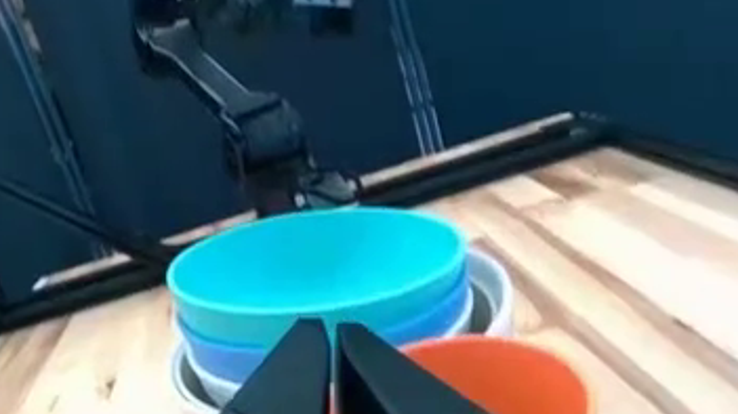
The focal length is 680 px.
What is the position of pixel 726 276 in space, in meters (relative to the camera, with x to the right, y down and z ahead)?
(0.231, 0.047, 0.484)

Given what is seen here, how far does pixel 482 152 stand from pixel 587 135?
0.114 metres

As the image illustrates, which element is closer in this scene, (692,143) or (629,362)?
(629,362)

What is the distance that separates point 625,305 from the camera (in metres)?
0.480

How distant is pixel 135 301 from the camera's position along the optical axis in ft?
2.350

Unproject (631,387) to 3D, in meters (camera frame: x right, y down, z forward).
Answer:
(0.143, 0.100, 0.397)

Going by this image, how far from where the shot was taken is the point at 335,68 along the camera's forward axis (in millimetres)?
1616

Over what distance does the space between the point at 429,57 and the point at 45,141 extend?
952mm

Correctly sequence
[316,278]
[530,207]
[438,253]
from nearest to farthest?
[438,253]
[316,278]
[530,207]

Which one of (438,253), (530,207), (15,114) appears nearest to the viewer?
(438,253)

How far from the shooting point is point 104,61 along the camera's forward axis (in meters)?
1.567

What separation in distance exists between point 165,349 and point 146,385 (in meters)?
0.058

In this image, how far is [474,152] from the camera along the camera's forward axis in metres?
0.841

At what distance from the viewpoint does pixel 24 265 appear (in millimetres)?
1248

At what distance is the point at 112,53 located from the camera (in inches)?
61.52

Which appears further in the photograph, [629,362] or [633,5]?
[633,5]

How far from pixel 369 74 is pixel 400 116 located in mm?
126

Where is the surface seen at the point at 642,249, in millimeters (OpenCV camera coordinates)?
(202, 33, 548)

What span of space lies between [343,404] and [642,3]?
173.3 centimetres

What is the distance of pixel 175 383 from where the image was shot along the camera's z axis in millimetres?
326

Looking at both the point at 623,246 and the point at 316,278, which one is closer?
the point at 316,278

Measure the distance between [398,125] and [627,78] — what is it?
52.8 centimetres

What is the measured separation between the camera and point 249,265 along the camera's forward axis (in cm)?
39.3
